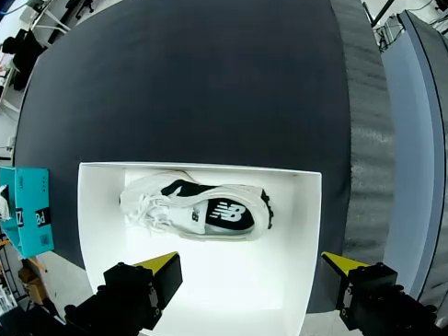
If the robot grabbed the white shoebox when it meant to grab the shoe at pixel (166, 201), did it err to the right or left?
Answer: right
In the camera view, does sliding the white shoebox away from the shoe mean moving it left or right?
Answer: right
